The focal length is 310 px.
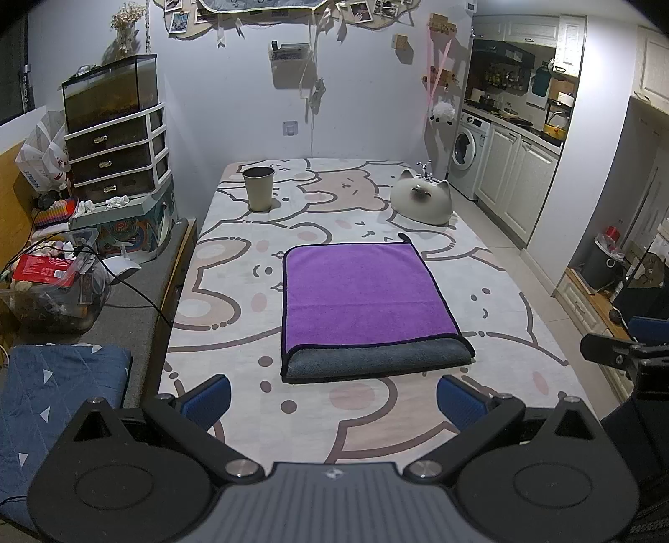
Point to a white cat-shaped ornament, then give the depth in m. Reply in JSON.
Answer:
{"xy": [421, 201], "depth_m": 0.755}

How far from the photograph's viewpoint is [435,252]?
692mm

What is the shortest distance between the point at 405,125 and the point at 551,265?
1514mm

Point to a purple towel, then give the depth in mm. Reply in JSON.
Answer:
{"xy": [364, 293], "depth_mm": 571}

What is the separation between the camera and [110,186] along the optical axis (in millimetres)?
803

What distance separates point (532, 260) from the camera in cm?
197.2

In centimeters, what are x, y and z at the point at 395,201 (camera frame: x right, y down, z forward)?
(17.2, -28.6, 81.3)

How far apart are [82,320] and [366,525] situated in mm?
963

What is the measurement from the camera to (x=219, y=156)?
1052 mm

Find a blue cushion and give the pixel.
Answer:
[54,384]

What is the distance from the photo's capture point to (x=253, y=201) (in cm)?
76.4

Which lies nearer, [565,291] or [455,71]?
[455,71]

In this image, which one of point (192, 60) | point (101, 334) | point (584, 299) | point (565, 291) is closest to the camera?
point (101, 334)

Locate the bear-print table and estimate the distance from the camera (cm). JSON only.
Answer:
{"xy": [234, 334], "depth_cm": 48.7}

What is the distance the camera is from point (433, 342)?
48.1 cm

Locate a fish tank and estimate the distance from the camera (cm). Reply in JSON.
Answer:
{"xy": [111, 95], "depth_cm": 61.8}

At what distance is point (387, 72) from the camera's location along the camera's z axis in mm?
897

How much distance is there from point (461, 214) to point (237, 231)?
2322 millimetres

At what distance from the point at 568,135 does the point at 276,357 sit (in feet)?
7.258

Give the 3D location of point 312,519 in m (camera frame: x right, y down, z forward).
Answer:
(-0.004, 0.038, 0.046)

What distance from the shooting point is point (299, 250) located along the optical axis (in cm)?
65.6

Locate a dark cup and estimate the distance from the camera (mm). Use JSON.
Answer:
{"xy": [258, 189], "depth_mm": 737}

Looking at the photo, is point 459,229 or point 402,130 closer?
point 459,229
